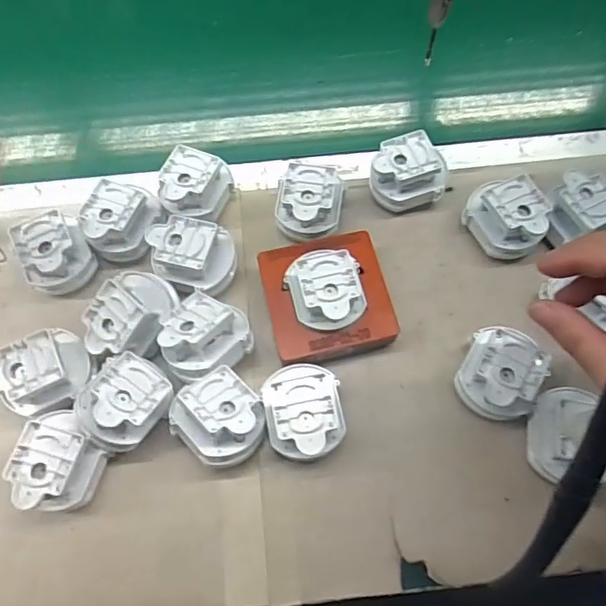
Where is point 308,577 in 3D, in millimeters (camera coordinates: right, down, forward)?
(4, 200, 377)

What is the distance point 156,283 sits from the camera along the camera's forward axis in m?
0.425

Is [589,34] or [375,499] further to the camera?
[589,34]

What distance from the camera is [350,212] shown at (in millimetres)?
491

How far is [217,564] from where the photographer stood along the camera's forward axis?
381 millimetres

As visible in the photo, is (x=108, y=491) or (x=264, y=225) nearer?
(x=108, y=491)

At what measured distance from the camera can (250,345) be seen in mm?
410

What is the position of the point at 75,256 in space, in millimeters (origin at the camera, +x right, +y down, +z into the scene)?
(-194, -39, 440)

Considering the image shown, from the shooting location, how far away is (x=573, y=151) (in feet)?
1.637

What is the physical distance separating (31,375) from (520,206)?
0.409m

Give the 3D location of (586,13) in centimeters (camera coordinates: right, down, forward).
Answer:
(31.8, -32.5, 57.9)

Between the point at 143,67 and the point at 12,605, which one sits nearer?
the point at 12,605

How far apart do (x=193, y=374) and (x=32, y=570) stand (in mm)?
183

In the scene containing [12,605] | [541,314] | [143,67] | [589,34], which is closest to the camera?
[541,314]

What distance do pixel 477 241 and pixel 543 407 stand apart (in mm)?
157

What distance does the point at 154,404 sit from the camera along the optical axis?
379mm

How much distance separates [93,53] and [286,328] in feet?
2.004

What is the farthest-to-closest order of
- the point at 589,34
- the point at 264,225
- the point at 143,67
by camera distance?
1. the point at 143,67
2. the point at 589,34
3. the point at 264,225

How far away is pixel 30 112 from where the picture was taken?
0.873 meters

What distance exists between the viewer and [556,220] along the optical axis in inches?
17.44

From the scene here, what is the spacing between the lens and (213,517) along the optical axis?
15.49 inches

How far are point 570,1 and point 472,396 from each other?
1.629 ft
